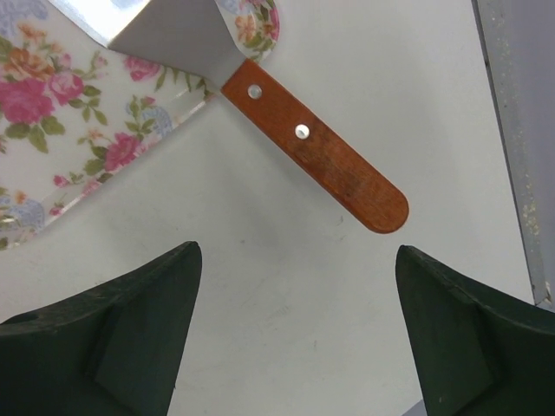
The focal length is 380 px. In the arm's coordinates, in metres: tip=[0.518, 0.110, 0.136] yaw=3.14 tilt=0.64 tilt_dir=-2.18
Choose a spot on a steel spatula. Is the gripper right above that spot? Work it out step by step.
Steel spatula: pixel (171, 32)
Spot straight below the gripper: (228, 176)
Gap right in the picture ≈ -0.029 m
Gap up in the picture ≈ 0.087 m
Picture right, in the arm's axes = (cos(yaw), sin(yaw)) = (cos(3.14), sin(3.14)) = (-1.000, 0.002)
Picture up, in the arm's axes = (-sin(yaw), cos(yaw)) = (-0.002, -1.000)
Move = gap right · picture right + gap up · picture up = -0.029 · (-1.000, 0.002) + 0.087 · (-0.002, -1.000) = (0.029, -0.087) m
Goal = tip + move = (0.518, 0.110) + (0.029, -0.087) = (0.547, 0.023) m
Distance to move = √(0.029² + (-0.087)²) = 0.092 m
Lined up (within 0.02 m)? 0.092 ≥ 0.02, so no
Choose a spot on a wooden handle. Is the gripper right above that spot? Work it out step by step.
Wooden handle: pixel (331, 162)
Spot straight below the gripper: (228, 176)
Gap right in the picture ≈ 0.036 m
Gap up in the picture ≈ 0.024 m
Picture right, in the arm's axes = (cos(yaw), sin(yaw)) = (cos(3.14), sin(3.14)) = (-1.000, 0.002)
Picture up, in the arm's axes = (-sin(yaw), cos(yaw)) = (-0.002, -1.000)
Move = gap right · picture right + gap up · picture up = 0.036 · (-1.000, 0.002) + 0.024 · (-0.002, -1.000) = (-0.036, -0.024) m
Goal = tip + move = (0.518, 0.110) + (-0.036, -0.024) = (0.482, 0.086) m
Distance to move = √((-0.036)² + (-0.024)²) = 0.043 m
Lined up (within 0.02 m)? 0.043 ≥ 0.02, so no
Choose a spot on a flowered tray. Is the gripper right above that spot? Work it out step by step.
Flowered tray: pixel (58, 107)
Spot straight below the gripper: (228, 176)
Gap right in the picture ≈ -0.090 m
Gap up in the picture ≈ 0.050 m
Picture right, in the arm's axes = (cos(yaw), sin(yaw)) = (cos(3.14), sin(3.14)) = (-1.000, 0.002)
Picture up, in the arm's axes = (-sin(yaw), cos(yaw)) = (-0.002, -1.000)
Move = gap right · picture right + gap up · picture up = -0.090 · (-1.000, 0.002) + 0.050 · (-0.002, -1.000) = (0.090, -0.050) m
Goal = tip + move = (0.518, 0.110) + (0.090, -0.050) = (0.608, 0.060) m
Distance to move = √(0.090² + (-0.050)²) = 0.103 m
Lined up (within 0.02 m)? 0.103 ≥ 0.02, so no
